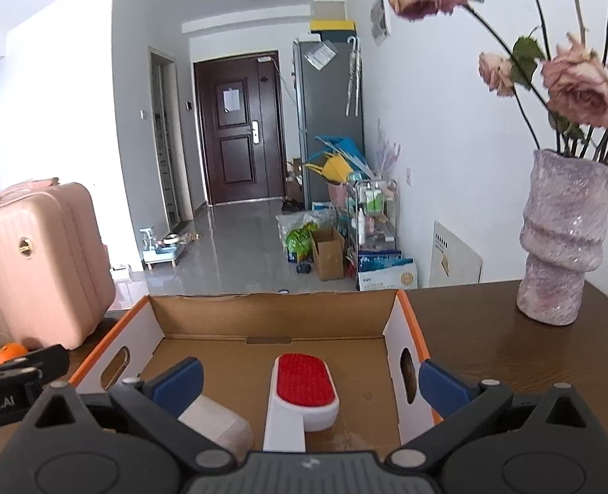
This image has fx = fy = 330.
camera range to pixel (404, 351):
307 mm
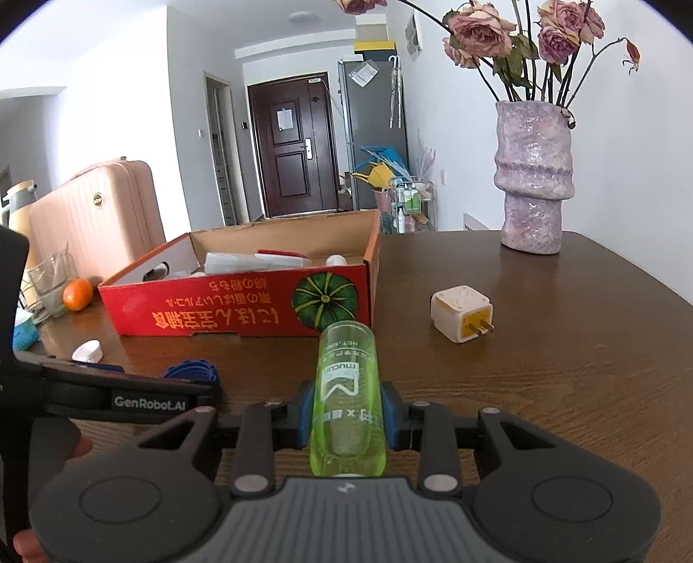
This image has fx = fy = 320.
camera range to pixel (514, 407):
192 mm
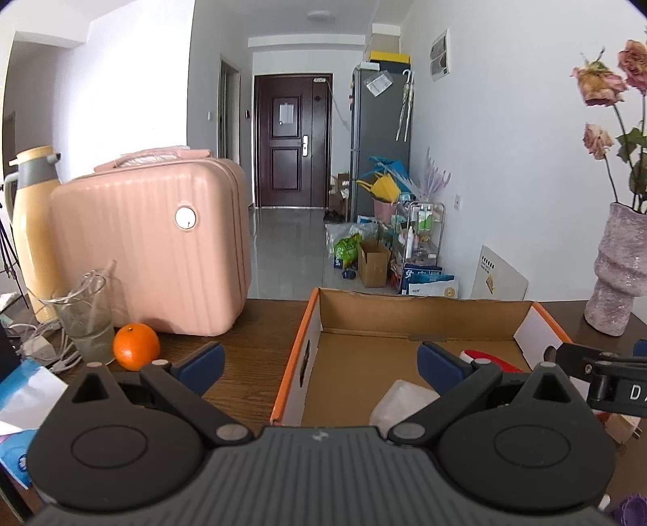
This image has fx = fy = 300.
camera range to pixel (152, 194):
296 mm
